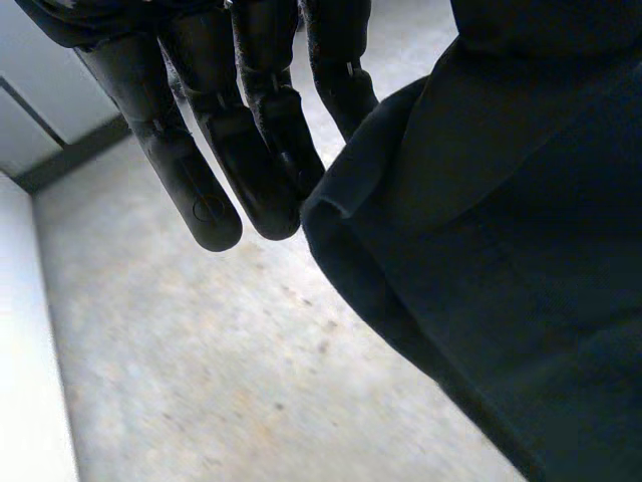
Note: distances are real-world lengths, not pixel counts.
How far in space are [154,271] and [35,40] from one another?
2.182ft

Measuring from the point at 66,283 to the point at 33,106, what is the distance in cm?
51.0

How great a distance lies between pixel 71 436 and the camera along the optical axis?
0.604m

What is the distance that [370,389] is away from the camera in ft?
1.744

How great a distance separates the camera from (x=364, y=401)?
20.66 inches

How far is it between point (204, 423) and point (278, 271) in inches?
10.40

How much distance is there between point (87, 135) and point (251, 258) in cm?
71.7

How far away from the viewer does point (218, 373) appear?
60.7 cm

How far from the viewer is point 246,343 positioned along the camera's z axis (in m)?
0.626

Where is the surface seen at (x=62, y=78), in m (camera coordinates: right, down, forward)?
(-0.664, -0.424, 0.998)

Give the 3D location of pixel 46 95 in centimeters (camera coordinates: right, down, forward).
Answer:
(-70.4, -38.0, 99.8)

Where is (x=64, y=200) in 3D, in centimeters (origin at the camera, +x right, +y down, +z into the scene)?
(-66.8, -11.5, 101.4)

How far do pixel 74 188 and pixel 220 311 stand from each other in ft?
2.162

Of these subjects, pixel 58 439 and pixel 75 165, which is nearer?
pixel 58 439

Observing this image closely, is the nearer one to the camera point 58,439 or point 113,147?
point 58,439

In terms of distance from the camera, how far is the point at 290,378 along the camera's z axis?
0.572 m

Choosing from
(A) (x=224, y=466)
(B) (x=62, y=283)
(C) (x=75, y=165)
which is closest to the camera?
(A) (x=224, y=466)

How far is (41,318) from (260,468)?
0.540 meters

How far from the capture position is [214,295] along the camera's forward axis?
702 millimetres

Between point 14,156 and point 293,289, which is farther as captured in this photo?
point 14,156

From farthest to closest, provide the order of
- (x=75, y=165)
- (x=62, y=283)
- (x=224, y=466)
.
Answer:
1. (x=75, y=165)
2. (x=62, y=283)
3. (x=224, y=466)

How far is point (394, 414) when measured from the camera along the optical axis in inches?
19.85

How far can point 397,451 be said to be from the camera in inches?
18.82
